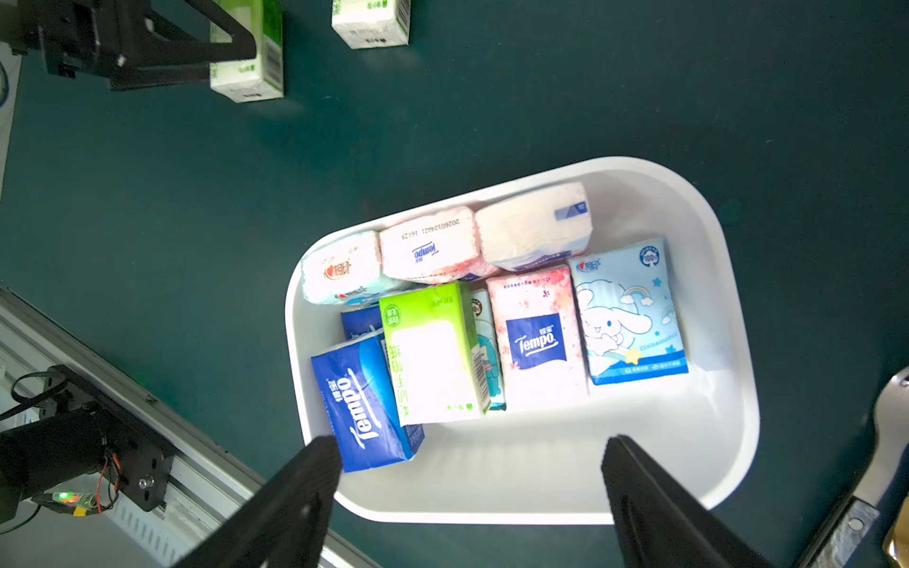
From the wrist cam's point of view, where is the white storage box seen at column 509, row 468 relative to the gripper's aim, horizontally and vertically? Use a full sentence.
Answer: Lining the jaws up with the white storage box requires a translation of 29 mm to the right and 109 mm down.
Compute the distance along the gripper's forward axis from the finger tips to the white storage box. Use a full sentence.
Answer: Depth-wise, along the approach, the white storage box lies in front of the fingers by 75 mm.
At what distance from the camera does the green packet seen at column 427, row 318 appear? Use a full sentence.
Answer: The distance between the lens and the green packet seen at column 427, row 318 is 184 mm.
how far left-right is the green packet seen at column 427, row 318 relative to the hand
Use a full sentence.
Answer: I need to move sideways to line up with the green packet seen at column 427, row 318, and the move is 23 mm to the left.
